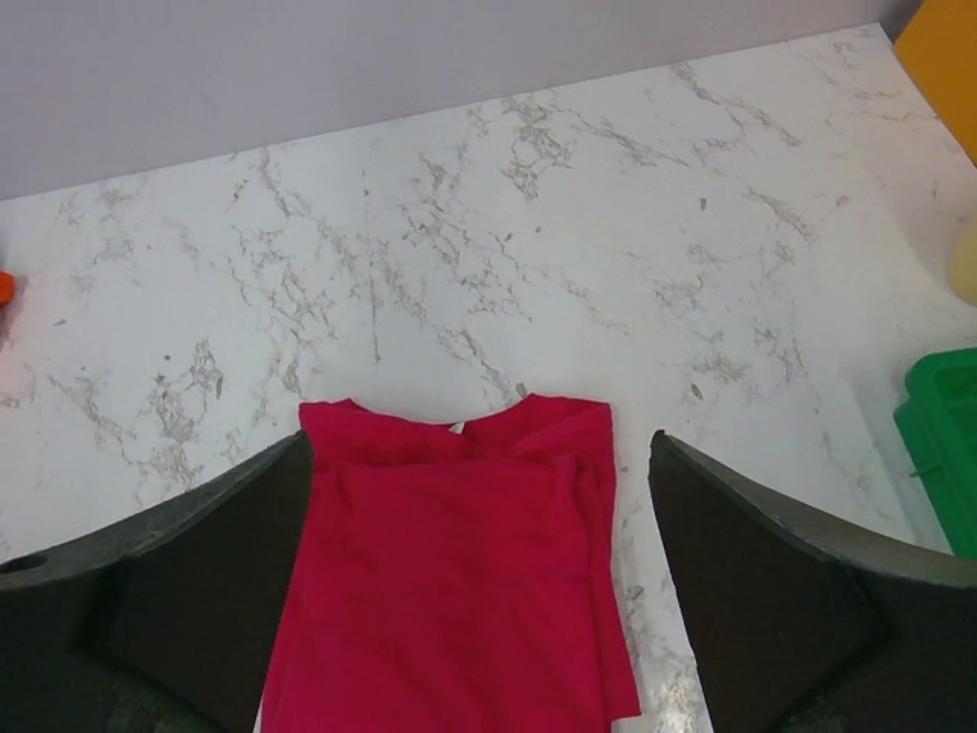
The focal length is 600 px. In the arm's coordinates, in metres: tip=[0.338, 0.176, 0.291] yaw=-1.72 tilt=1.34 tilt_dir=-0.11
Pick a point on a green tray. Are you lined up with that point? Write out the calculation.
Green tray: at (938, 416)
Where the gripper would land if lowered vertically: (544, 583)
Gap right in the image ≈ 0.239 m
Gap up in the image ≈ 0.083 m
Image right, in the arm's axes = (cos(yaw), sin(yaw)) = (cos(-1.72), sin(-1.72)) = (-0.149, -0.989)
Image up, in the arm's axes = (-sin(yaw), cos(yaw)) = (0.989, -0.149)
Move = gap right · image right + gap up · image up = 0.239 · (-0.149, -0.989) + 0.083 · (0.989, -0.149) = (0.046, -0.249) m
Target = tip + move = (0.338, 0.176) + (0.046, -0.249) = (0.384, -0.073) m
Distance to move = √(0.046² + (-0.249)²) = 0.253 m
Lined up (within 0.02 m)? 0.253 ≥ 0.02, so no
